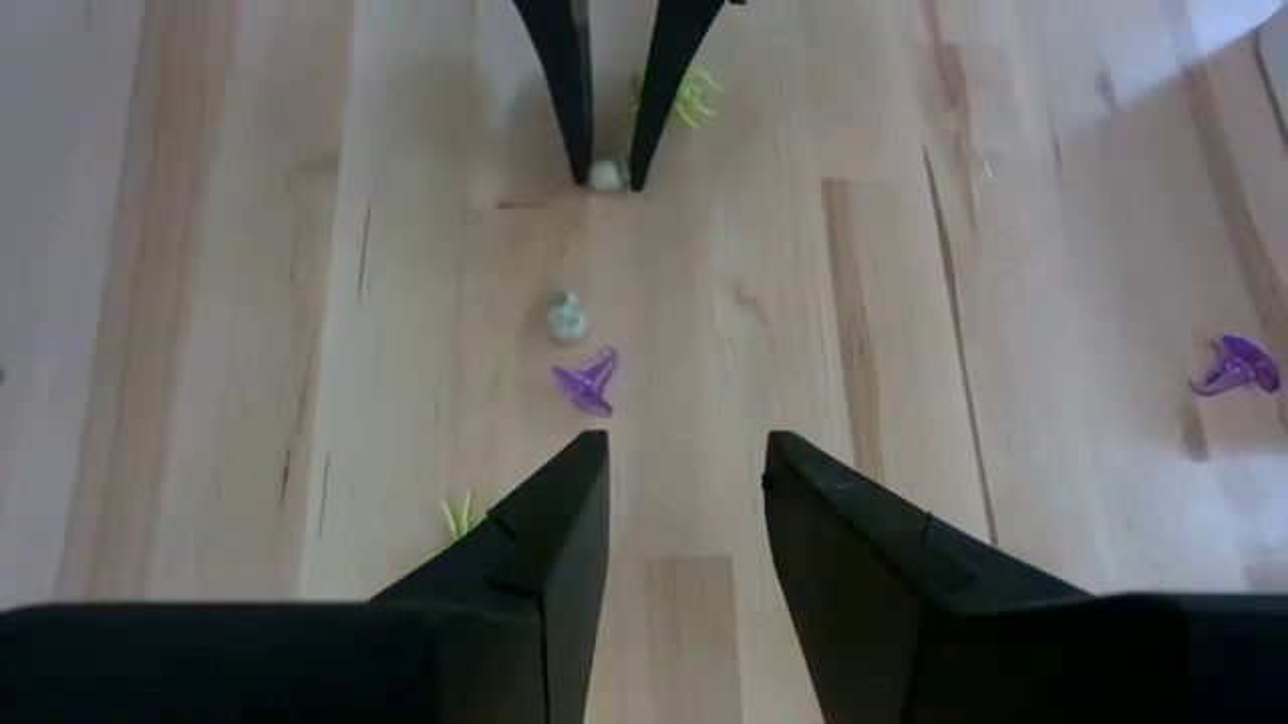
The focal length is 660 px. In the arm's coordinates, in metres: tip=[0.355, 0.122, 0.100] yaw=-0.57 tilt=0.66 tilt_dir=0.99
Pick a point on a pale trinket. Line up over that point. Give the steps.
Pale trinket: pixel (608, 175)
Where the gripper would land: (669, 513)
Gap right in the picture ≈ -0.021 m
Gap up in the picture ≈ 0.120 m
Picture right, in the arm's axes = (cos(yaw), sin(yaw)) = (cos(-0.57), sin(-0.57)) = (0.842, -0.540)
Picture up, in the arm's axes = (-sin(yaw), cos(yaw)) = (0.540, 0.842)
Move = gap right × picture right + gap up × picture up = -0.021 × (0.842, -0.540) + 0.120 × (0.540, 0.842) = (0.047, 0.112) m
New position = tip + move = (0.355, 0.122) + (0.047, 0.112) = (0.402, 0.234) m
Distance to move = √(0.047² + 0.112²) = 0.121 m
Lined up to begin with (within 0.02 m)? 0.121 ≥ 0.02, so no
